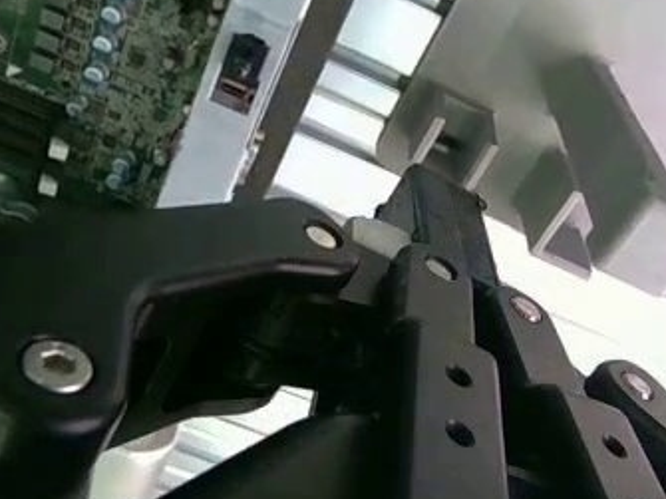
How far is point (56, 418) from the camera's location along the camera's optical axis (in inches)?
2.66

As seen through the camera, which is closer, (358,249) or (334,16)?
(358,249)

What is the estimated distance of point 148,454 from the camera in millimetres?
269

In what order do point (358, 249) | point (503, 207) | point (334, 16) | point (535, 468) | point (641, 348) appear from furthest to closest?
point (641, 348) → point (503, 207) → point (334, 16) → point (358, 249) → point (535, 468)

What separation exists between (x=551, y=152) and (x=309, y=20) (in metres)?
0.129

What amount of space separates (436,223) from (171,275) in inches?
2.40

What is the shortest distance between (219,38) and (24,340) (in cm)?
12.9

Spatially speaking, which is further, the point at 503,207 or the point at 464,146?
the point at 503,207

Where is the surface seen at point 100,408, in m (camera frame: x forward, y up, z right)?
(0.071, -0.014, -0.020)

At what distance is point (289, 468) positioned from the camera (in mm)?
78

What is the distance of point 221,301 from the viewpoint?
9.9 cm

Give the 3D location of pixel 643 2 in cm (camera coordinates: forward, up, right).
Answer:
(32.9, 10.6, 13.3)

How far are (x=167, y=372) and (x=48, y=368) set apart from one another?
28 mm

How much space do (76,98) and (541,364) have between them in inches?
11.91

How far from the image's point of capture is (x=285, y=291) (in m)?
0.106

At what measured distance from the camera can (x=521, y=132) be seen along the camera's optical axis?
36.6 cm

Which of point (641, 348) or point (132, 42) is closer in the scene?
point (132, 42)

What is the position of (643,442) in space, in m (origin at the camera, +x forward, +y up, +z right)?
(0.106, -0.027, 0.043)

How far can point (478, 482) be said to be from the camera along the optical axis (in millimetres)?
76

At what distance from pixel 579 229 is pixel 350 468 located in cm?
33.1

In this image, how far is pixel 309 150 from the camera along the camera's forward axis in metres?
0.386

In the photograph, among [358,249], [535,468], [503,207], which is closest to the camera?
[535,468]

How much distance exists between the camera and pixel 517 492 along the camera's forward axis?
0.089 metres
